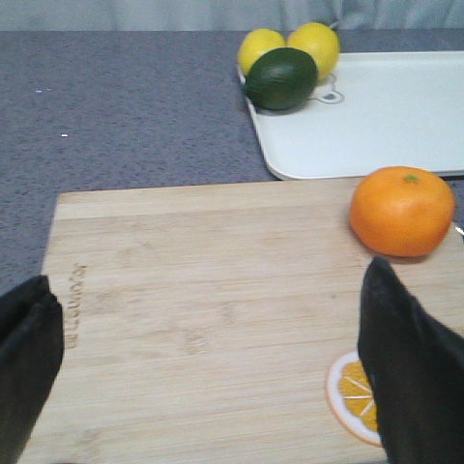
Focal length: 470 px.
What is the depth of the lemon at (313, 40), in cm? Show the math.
True span ≈ 6.1 cm
Endpoints: (301, 27), (335, 64)
Span in the image = √((335 - 301)² + (64 - 27)²) = 50 px
Depth = focal length · true span / span in the image = 470 · 6.1 / 50 = 57.3 cm
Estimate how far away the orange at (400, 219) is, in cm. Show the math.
True span ≈ 6.8 cm
Endpoints: (394, 255), (409, 167)
Span in the image = √((409 - 394)² + (255 - 167)²) = 89 px
Depth = focal length · true span / span in the image = 470 · 6.8 / 89 = 35.9 cm
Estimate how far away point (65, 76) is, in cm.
59.2
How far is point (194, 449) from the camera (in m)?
0.256
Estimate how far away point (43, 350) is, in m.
0.095
